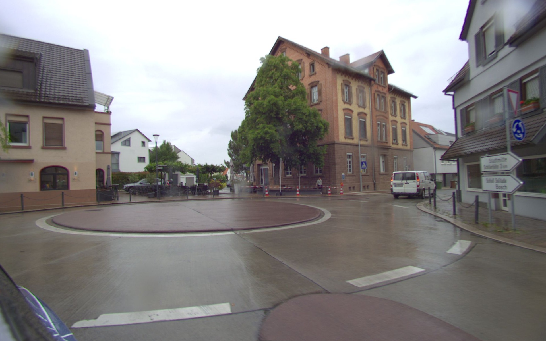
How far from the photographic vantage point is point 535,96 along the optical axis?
8.78 meters

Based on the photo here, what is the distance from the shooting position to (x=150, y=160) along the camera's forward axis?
187 ft

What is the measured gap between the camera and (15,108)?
697 inches

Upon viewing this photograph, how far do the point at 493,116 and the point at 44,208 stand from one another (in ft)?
72.3

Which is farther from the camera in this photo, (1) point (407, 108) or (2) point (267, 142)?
(1) point (407, 108)

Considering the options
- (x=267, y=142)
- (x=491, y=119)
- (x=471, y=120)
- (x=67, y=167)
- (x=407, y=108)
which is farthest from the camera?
(x=407, y=108)

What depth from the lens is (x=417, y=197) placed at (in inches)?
693

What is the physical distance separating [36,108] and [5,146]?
4.72 meters

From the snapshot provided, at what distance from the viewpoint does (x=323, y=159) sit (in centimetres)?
2593

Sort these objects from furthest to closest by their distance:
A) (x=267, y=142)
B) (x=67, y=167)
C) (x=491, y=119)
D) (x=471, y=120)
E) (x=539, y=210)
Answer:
(x=267, y=142)
(x=67, y=167)
(x=471, y=120)
(x=491, y=119)
(x=539, y=210)

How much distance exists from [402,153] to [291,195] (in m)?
20.9

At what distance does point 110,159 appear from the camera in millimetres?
24475

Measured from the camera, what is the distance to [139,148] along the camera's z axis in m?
46.5

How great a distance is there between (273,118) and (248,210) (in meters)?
14.1

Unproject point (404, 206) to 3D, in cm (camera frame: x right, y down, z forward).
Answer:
(861, 228, 1800)

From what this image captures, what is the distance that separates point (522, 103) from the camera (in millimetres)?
8984

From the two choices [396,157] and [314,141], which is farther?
[396,157]

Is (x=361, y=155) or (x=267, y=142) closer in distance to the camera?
(x=267, y=142)

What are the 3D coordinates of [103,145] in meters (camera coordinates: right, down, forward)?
(-14.14, -2.02, 24.26)

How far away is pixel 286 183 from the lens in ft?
107

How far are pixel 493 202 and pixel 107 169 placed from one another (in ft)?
79.8

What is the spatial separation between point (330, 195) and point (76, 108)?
19895 millimetres

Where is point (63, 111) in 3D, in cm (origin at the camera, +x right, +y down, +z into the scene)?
(-1386, -378, 1913)
